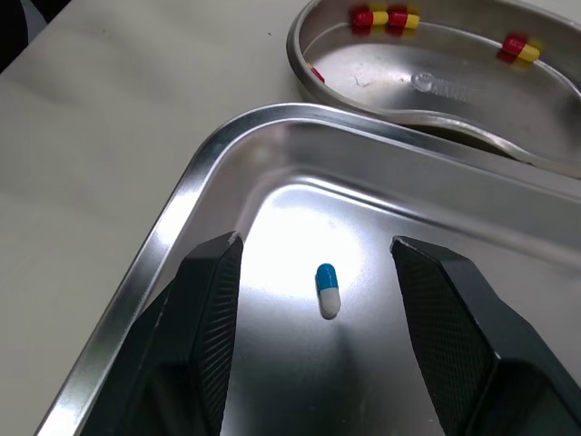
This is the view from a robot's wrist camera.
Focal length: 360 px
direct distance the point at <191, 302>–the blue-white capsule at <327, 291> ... 7.7 cm
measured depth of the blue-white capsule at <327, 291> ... 13.4 cm
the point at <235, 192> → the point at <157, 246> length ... 4.2 cm
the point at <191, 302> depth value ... 6.5 cm
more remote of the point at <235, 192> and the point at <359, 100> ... The point at <359, 100>
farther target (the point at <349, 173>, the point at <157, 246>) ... The point at <349, 173>
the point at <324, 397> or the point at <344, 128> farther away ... The point at <344, 128>
